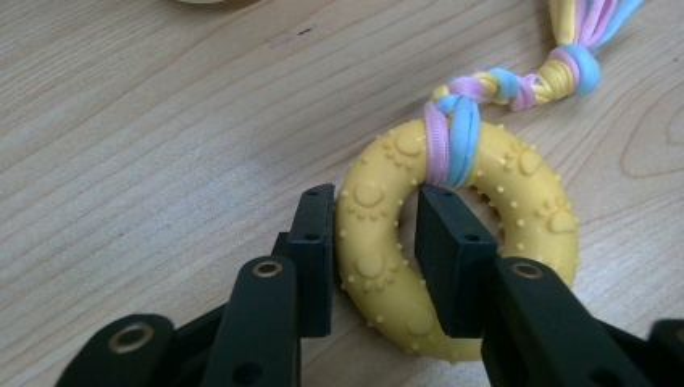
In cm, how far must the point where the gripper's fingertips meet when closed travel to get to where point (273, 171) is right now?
3.6

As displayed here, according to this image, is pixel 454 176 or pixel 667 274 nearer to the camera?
pixel 454 176

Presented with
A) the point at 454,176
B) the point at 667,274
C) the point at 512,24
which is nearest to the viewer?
the point at 454,176

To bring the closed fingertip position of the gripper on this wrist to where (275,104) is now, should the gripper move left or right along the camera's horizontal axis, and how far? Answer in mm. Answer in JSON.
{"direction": "left", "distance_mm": 33}

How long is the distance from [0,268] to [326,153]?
4.28 inches

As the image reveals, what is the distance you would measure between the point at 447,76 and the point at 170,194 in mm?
106

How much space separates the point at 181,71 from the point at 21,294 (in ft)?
0.288

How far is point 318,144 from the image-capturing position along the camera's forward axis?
12.1cm

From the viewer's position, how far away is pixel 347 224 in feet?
0.279

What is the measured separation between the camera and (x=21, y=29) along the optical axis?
13.1cm

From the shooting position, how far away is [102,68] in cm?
12.7

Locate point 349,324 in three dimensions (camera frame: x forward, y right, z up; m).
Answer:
(0.106, 0.002, -0.040)

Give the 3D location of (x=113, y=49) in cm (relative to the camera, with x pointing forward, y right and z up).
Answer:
(12.9, -8.5, 5.4)

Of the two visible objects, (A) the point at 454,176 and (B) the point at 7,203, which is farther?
(B) the point at 7,203

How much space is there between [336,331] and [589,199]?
95mm

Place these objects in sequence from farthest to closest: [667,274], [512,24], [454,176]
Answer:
1. [512,24]
2. [667,274]
3. [454,176]

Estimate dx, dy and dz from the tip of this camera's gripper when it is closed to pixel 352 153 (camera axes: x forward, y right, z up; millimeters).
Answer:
(7, -6, 21)

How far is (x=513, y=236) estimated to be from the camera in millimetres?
86

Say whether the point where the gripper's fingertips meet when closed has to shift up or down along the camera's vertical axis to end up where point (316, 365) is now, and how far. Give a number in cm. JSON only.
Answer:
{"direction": "down", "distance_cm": 4.3}

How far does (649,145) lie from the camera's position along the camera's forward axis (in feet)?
0.401

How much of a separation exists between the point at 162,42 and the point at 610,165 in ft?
0.549

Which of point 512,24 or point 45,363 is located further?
point 512,24

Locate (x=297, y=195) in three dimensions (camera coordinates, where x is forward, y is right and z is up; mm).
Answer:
(116, -15, -1)

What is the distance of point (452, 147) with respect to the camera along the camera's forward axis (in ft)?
0.284

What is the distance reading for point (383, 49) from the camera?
131 millimetres

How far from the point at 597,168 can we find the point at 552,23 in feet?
0.181

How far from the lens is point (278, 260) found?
0.071 meters
